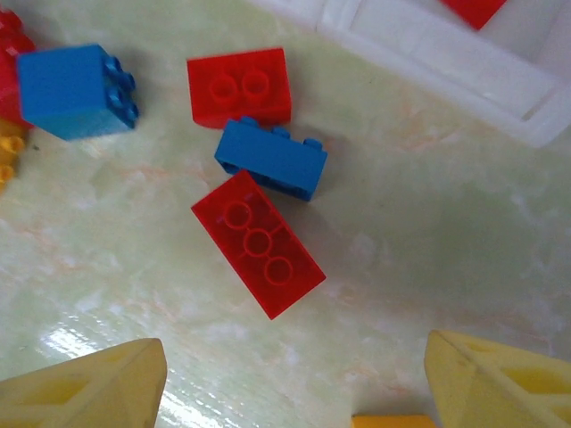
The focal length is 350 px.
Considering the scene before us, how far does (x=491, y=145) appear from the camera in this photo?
0.188 meters

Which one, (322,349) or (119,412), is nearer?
(119,412)

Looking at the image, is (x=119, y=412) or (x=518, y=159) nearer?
(x=119, y=412)

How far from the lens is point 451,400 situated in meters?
0.080

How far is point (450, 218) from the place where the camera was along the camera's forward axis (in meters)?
0.184

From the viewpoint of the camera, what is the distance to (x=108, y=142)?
0.189 metres

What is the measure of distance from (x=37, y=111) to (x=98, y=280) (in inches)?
3.42

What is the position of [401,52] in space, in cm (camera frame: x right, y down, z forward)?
(5.2, -7.4, 15.7)

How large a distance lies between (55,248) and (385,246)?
6.88 inches

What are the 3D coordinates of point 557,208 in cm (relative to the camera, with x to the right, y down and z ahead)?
(14.5, -0.3, 18.5)

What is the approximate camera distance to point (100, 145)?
188 mm

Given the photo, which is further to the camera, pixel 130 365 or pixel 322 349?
pixel 322 349

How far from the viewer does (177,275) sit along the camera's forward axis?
18.1 cm

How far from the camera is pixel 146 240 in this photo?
0.183m

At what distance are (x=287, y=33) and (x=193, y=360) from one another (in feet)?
0.605

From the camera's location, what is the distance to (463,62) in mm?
152

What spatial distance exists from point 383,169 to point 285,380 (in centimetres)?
12.1

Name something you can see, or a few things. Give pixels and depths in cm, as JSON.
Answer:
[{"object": "red brick", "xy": [258, 242], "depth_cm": 16.3}, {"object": "desk", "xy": [428, 250], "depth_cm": 18.2}]
